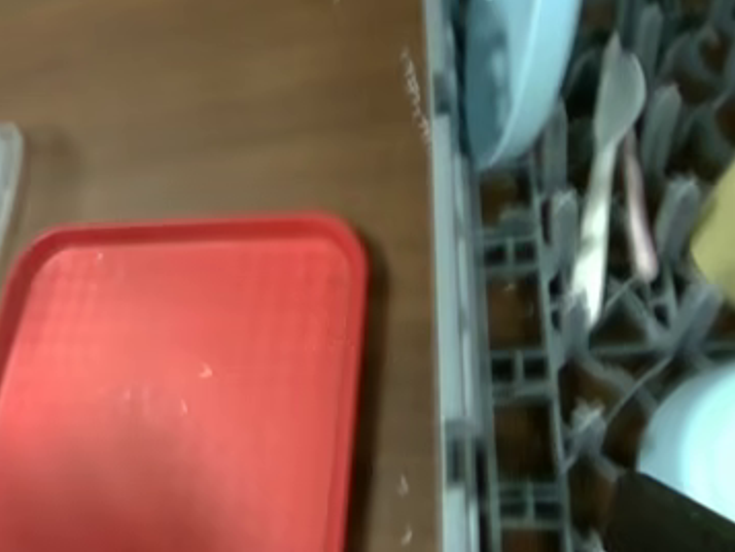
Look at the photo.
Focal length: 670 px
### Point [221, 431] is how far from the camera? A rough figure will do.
Close to 42 cm.

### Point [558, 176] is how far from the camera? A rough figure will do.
Close to 40 cm.

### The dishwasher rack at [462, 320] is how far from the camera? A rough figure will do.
Close to 34 cm.

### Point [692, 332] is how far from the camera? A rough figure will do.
Close to 34 cm.

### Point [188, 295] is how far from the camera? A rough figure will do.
Close to 47 cm.

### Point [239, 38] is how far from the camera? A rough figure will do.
Close to 56 cm.

